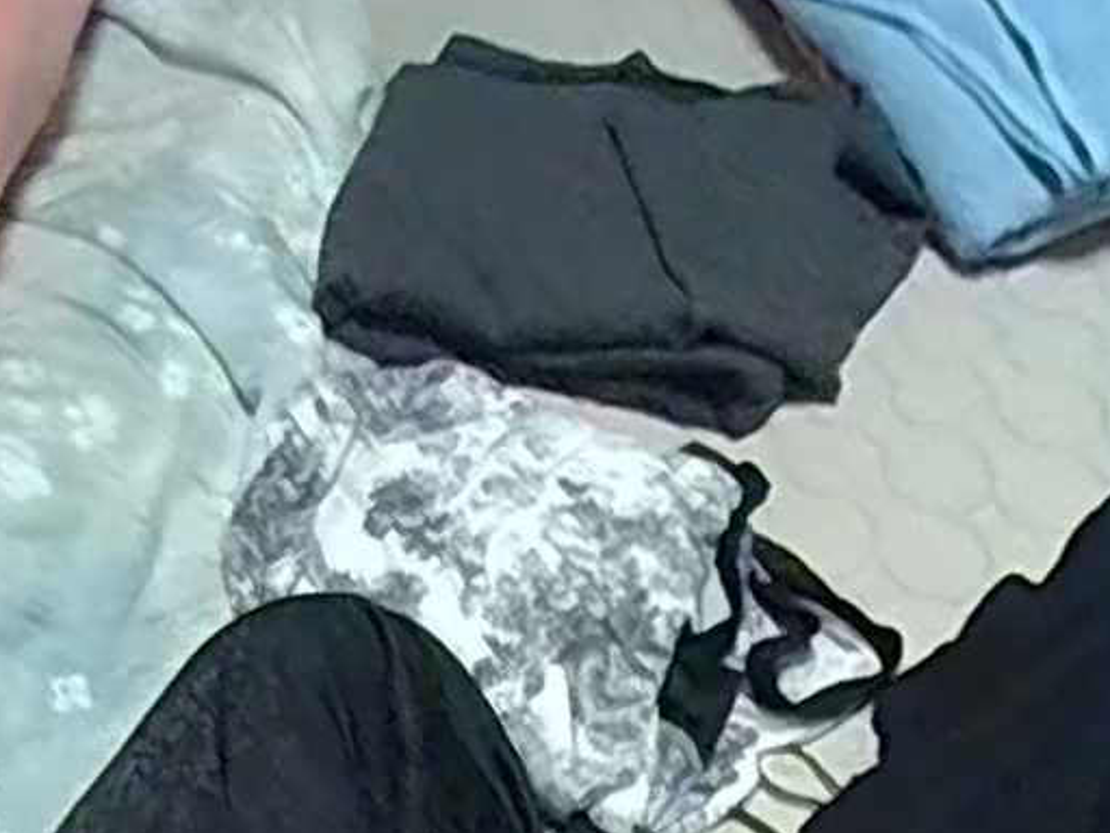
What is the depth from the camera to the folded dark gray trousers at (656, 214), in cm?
81.7
